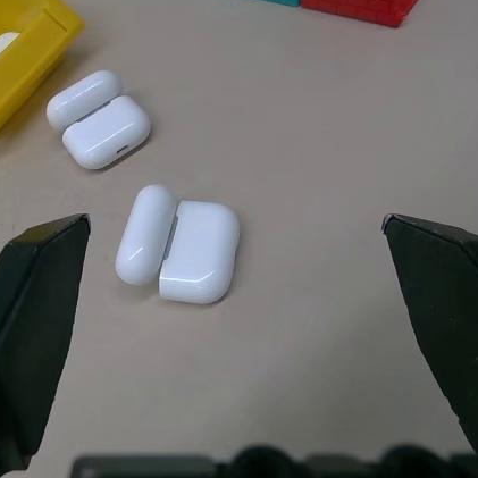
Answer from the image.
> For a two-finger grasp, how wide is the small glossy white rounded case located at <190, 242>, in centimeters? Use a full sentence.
The small glossy white rounded case located at <190, 242> is roughly 5.1 cm across.
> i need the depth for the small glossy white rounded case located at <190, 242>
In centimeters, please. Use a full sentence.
The small glossy white rounded case located at <190, 242> lies at roughly 20.4 cm from the camera.
